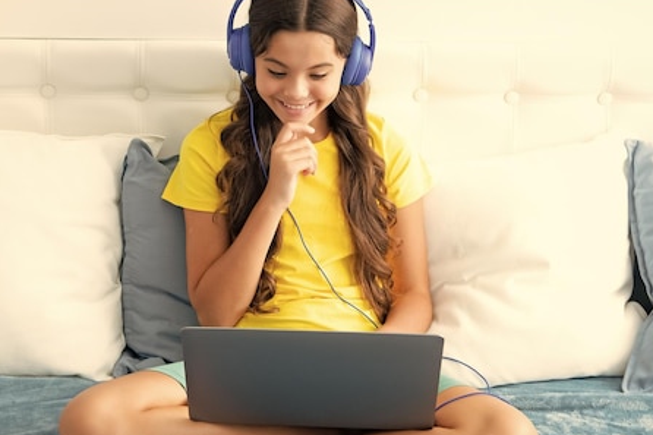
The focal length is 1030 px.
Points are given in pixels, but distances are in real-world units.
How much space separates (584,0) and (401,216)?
64cm

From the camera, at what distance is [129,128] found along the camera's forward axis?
202 cm

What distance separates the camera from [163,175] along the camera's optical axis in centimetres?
190

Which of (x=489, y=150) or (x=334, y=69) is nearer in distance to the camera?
(x=334, y=69)

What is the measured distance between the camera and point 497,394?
172 centimetres

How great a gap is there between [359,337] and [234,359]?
163 millimetres

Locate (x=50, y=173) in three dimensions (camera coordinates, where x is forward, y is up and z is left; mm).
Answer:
(1849, 79, 495)

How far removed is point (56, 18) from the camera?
2.01m

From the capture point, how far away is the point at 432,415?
4.56ft

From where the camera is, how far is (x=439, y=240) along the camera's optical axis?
6.19 feet

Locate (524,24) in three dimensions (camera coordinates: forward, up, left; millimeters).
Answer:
(2075, 387, -397)

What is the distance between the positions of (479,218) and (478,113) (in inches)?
10.8

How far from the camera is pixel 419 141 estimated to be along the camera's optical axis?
2.04 metres

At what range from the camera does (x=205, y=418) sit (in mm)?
1416

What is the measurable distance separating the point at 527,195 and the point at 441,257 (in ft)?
0.63

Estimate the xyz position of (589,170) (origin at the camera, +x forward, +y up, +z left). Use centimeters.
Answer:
(193, 9, -49)

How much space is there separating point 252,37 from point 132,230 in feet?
1.48

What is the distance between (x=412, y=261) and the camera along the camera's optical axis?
1.82 metres

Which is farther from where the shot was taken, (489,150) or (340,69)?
(489,150)

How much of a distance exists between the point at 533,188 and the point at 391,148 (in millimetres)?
272

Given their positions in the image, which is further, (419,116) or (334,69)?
(419,116)
